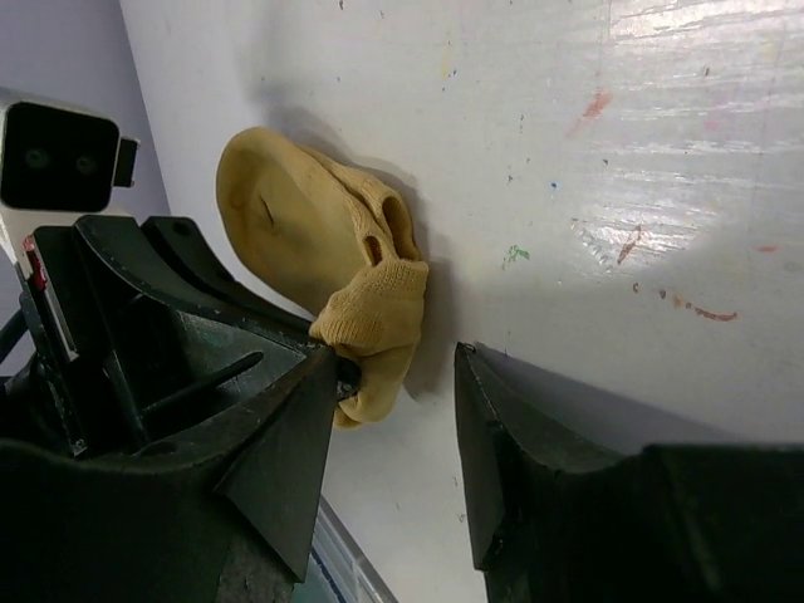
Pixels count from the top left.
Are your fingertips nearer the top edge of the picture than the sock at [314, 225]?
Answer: no
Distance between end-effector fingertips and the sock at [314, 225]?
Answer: 7.4 centimetres
